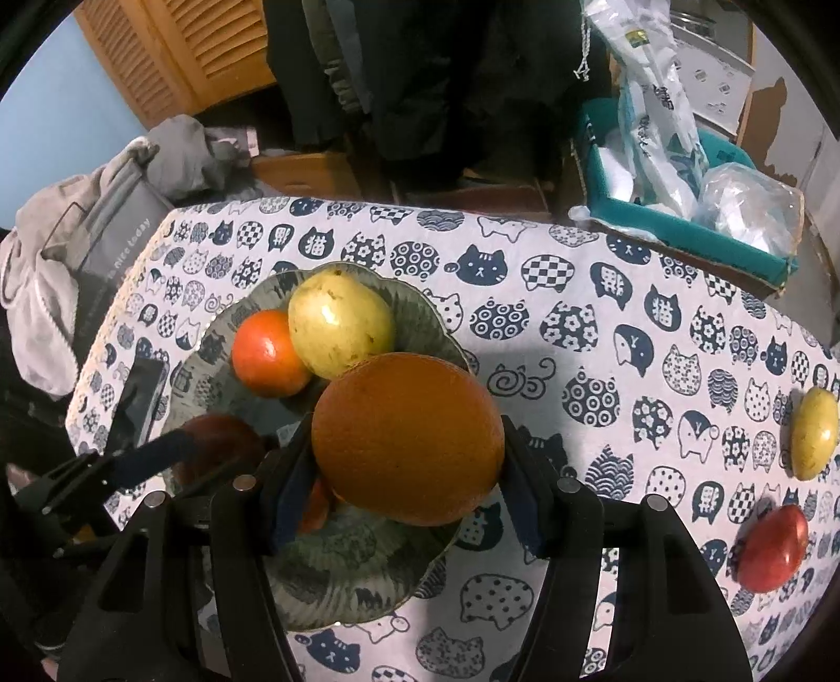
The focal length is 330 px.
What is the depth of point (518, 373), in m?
0.193
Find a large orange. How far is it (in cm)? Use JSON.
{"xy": [406, 438], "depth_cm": 8.3}
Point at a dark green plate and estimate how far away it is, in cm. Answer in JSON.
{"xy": [346, 578], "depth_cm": 17.2}
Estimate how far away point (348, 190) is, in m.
0.704
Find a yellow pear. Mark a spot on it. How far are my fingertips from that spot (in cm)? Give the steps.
Where the fingertips would meet: at (408, 428), depth ≈ 12.9 cm
Yellow pear: at (341, 323), depth ≈ 17.4 cm
Forward = object depth - fingertip depth = 17.4 - 12.9 = 4.5 cm
Right of the fingertips ≈ -3.6 cm
Down from the fingertips ≈ -4.5 cm
Total distance = √(forward² + right² + down²) = √(4.5² + (-3.6)² + (-4.5)²) = 7.3 cm
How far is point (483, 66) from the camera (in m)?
0.332
